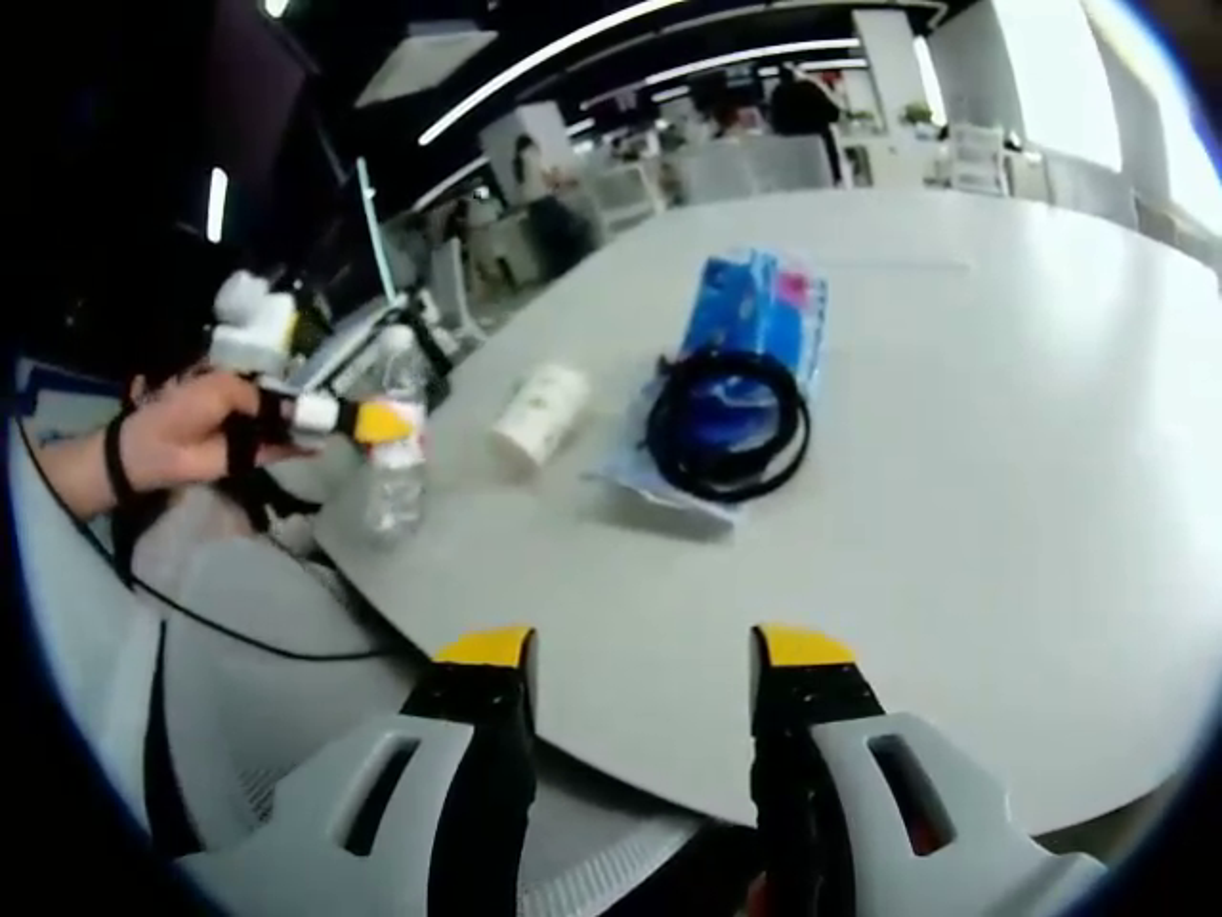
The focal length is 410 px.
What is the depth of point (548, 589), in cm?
23.5
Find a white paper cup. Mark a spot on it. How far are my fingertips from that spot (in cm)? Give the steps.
Where the fingertips would meet: pixel (664, 613), depth ≈ 12.8 cm
White paper cup: pixel (541, 415), depth ≈ 30.4 cm
Ahead = object depth − fingertip depth = 30.4 − 12.8 = 17.6 cm
Right of the fingertips ≈ -8.0 cm
Down from the fingertips ≈ -8.0 cm
Distance = √(ahead² + right² + down²) = √(17.6² + (-8.0)² + (-8.0)²) = 20.9 cm
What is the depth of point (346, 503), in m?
0.419
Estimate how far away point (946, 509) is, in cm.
17.3
